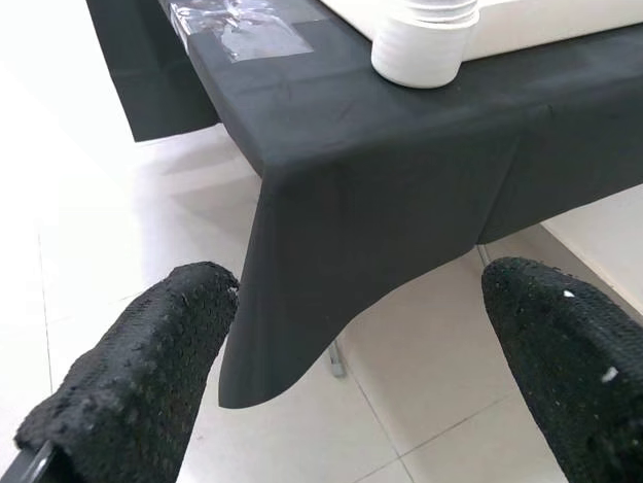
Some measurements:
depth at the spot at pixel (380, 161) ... 229 mm
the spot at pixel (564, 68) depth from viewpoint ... 292 mm
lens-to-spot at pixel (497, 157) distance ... 271 mm
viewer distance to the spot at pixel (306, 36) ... 290 mm
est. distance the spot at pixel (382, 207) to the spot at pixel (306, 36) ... 136 mm
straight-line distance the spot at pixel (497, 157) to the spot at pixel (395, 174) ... 80 mm
